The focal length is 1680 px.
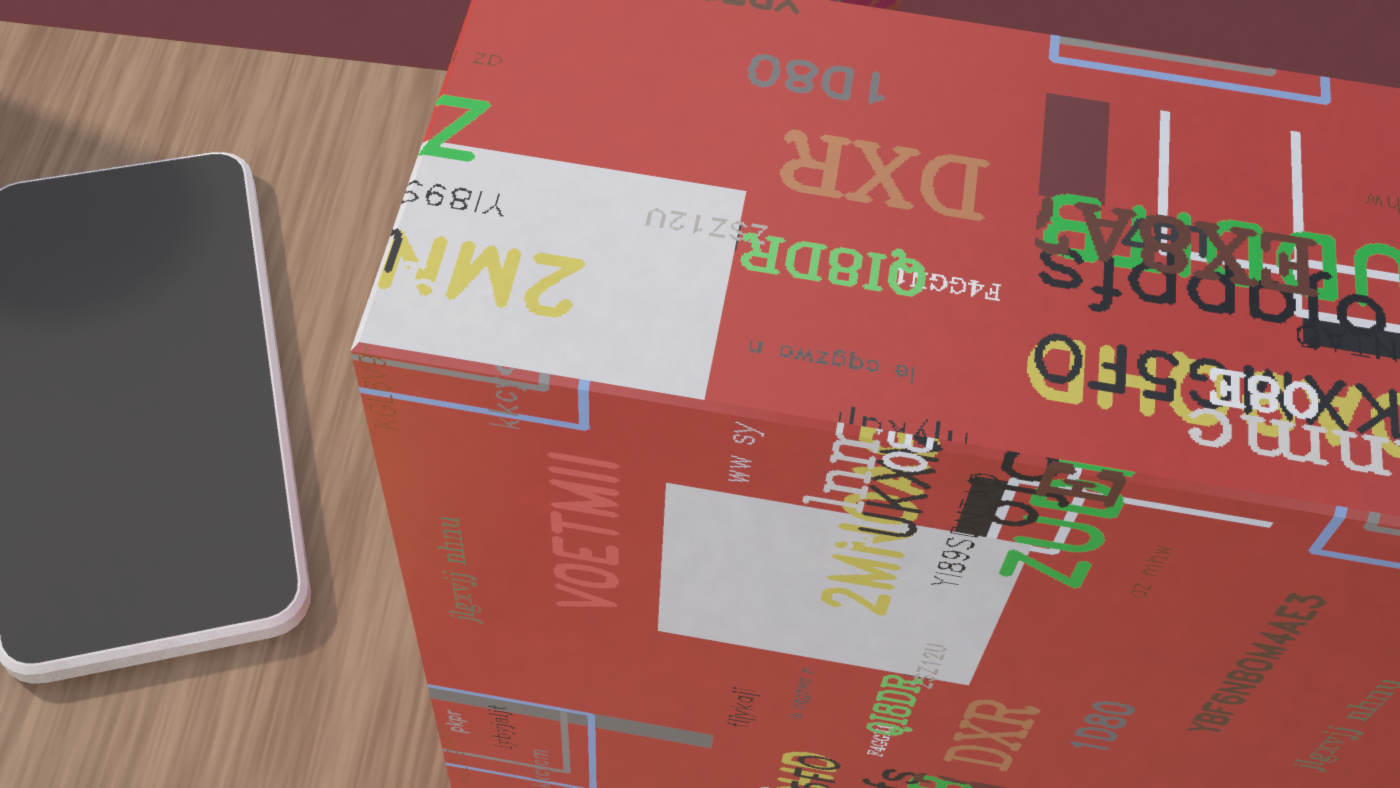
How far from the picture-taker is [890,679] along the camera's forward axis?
8.89 inches

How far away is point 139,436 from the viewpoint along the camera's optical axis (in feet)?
1.341

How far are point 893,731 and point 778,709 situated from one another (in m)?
0.017

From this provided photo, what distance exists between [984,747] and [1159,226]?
0.085 m

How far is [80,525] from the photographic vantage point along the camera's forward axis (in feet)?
1.296

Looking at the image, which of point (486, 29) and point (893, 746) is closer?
point (486, 29)

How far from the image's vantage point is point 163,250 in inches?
17.30

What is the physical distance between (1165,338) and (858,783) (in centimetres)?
10.3

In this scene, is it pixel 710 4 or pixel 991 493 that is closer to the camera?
pixel 991 493

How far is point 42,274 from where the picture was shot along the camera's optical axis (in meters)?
0.433

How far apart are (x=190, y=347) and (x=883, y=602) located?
266mm

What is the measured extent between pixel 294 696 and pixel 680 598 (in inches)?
7.65

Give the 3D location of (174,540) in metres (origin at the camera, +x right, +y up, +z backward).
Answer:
(-0.123, -0.034, -0.394)

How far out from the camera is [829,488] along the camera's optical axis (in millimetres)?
187

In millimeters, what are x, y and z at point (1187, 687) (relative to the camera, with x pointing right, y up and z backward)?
(62, -37, -213)

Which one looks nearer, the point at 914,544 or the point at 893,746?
the point at 914,544

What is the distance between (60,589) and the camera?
0.386 m

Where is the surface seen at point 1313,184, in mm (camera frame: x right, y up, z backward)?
(72, 25, -198)

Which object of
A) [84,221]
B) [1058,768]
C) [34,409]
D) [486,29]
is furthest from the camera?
[84,221]

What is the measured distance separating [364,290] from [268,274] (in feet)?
0.086

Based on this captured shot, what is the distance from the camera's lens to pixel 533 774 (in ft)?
0.921

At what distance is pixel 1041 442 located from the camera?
6.95 inches

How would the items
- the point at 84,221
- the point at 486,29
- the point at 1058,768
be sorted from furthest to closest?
1. the point at 84,221
2. the point at 1058,768
3. the point at 486,29
